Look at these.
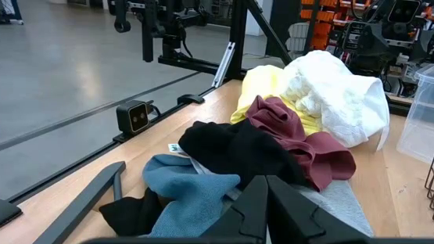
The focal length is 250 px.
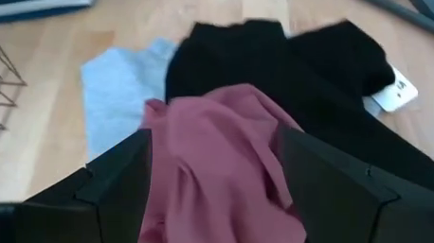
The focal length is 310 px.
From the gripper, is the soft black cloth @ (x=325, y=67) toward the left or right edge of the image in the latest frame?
right
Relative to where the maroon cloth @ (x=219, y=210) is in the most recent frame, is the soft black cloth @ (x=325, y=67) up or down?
up
